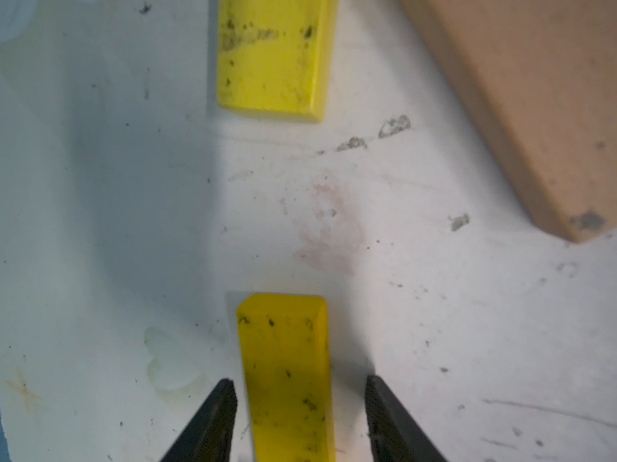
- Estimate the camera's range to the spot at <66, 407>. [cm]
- 16 centimetres
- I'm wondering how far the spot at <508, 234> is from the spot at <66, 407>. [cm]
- 25 centimetres
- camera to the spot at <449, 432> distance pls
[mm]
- 93 millimetres
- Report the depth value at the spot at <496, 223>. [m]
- 0.08 metres
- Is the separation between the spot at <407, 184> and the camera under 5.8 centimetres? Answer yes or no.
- no
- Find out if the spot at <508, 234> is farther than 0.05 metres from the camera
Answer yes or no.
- yes
